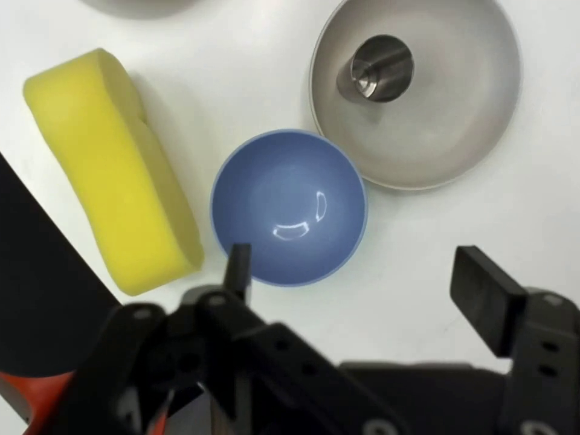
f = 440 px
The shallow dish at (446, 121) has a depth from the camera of 511 millimeters.
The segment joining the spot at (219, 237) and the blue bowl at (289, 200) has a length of 96 millimeters.
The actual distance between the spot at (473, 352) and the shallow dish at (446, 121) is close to 291 millimeters.
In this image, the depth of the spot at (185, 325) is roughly 116 millimeters.
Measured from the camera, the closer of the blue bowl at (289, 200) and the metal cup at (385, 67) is the metal cup.
